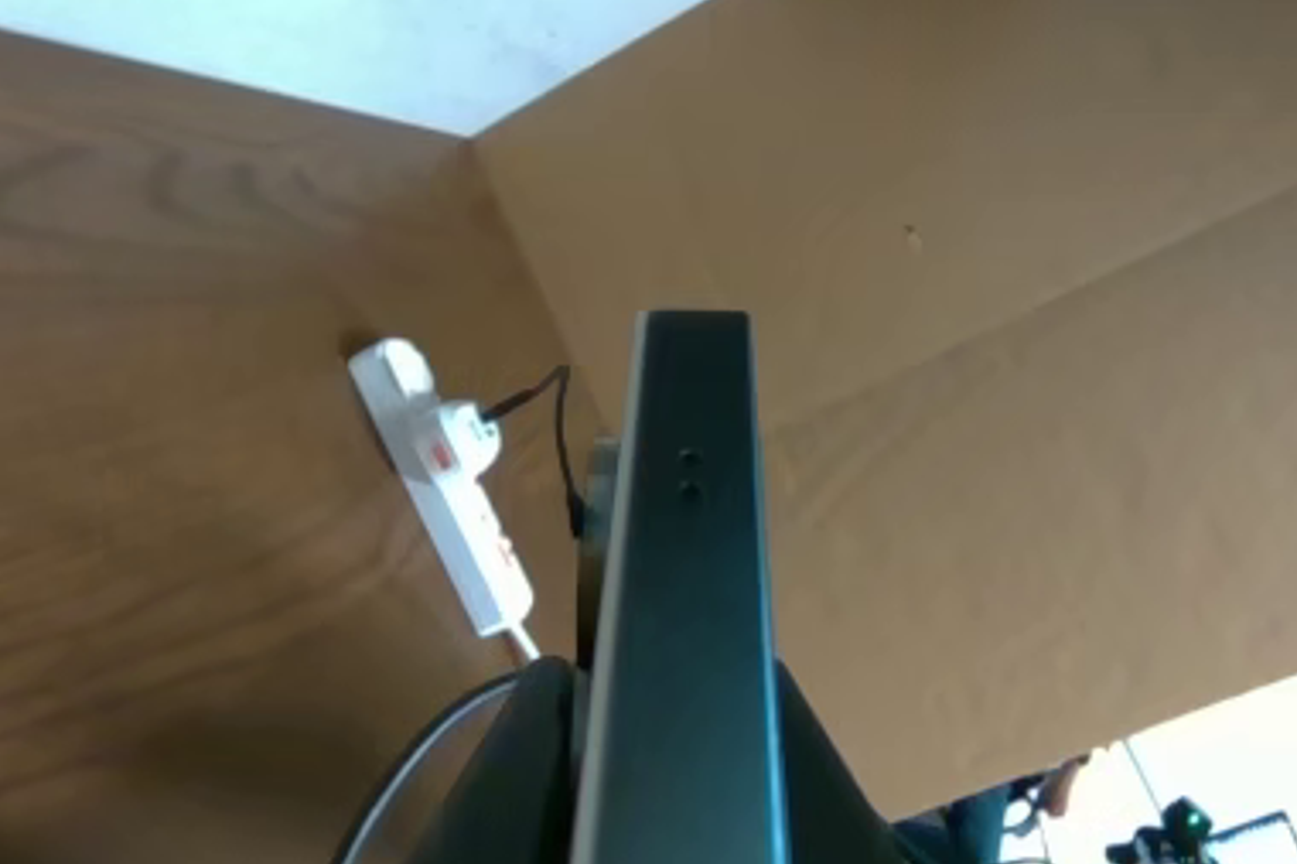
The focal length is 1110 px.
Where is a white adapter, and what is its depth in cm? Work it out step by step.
Location: (438, 438)
Endpoints: (392, 339), (528, 611)
Size in the image = sqrt((528 - 392)**2 + (611 - 339)**2) = 304 px
Real size ~ 20.7 cm
Depth = focal length * real size / size in the image = 1110 * 20.7 / 304 = 75.6 cm
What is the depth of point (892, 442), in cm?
107.4
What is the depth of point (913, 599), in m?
1.081
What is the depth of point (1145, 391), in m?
1.003
